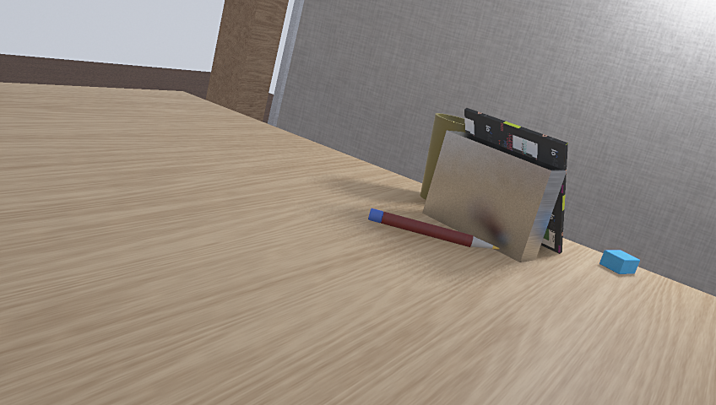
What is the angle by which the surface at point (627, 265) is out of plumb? approx. 1 deg
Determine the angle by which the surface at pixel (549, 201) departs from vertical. approx. 0 deg
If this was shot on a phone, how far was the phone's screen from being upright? approx. 15 deg
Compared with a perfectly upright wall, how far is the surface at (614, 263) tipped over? approx. 0 deg
